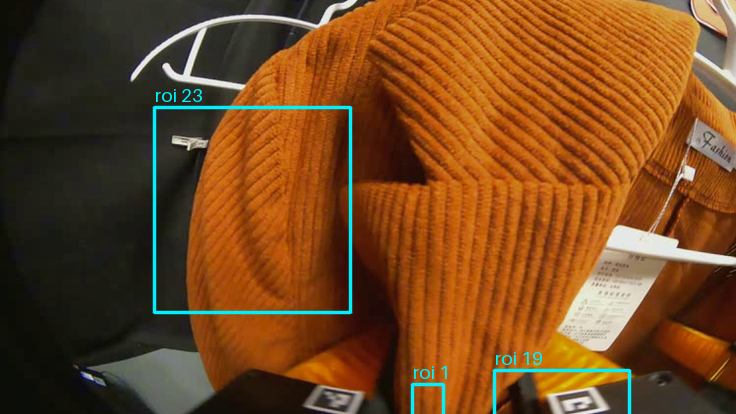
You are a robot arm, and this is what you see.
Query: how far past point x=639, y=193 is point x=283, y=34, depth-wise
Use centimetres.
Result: Roughly 64.9 cm
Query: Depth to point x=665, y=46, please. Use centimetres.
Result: Roughly 4.1 cm
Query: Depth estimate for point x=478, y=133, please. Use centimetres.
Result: Roughly 6.2 cm
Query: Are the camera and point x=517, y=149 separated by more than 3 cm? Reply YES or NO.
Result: YES
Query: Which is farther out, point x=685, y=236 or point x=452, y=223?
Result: Point x=685, y=236
